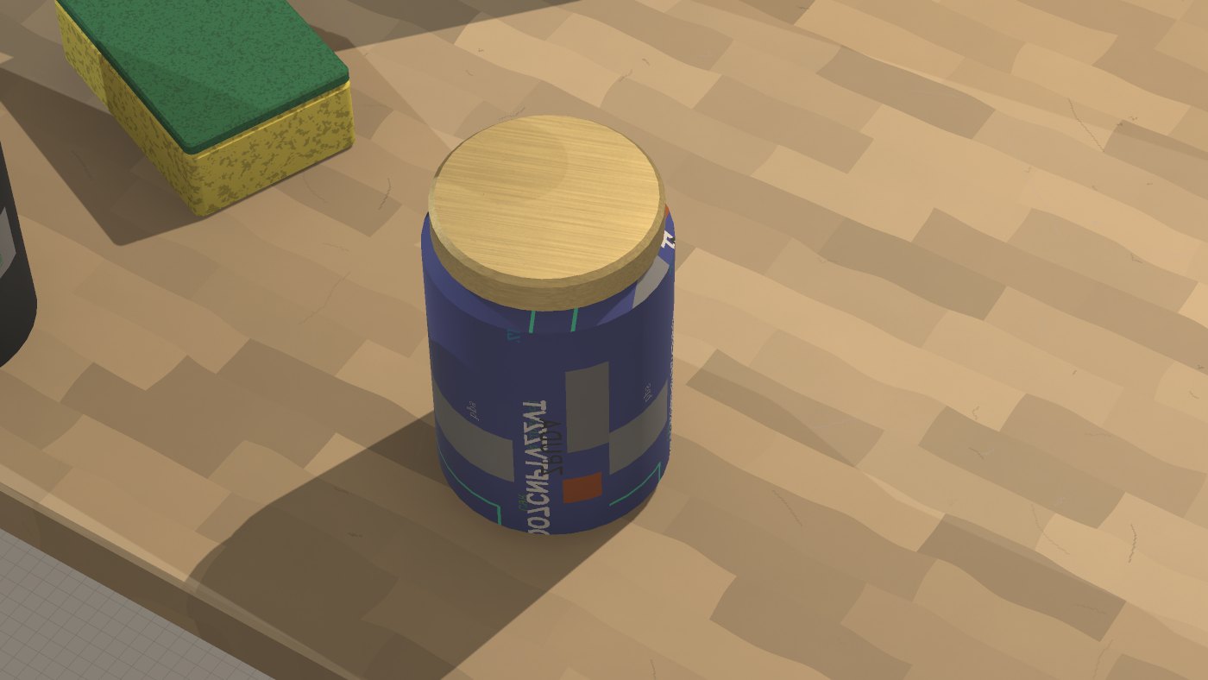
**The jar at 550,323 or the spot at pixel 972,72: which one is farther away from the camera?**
spot at pixel 972,72

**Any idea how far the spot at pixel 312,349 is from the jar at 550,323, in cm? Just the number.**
16.9

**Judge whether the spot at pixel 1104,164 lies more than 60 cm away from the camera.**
yep

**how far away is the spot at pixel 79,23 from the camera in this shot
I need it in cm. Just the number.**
110.3

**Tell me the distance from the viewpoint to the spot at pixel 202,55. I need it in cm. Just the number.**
108.8

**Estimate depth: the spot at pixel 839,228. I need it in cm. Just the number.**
108.3

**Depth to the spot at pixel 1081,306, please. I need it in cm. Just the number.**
105.7

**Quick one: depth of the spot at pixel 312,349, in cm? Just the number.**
104.5

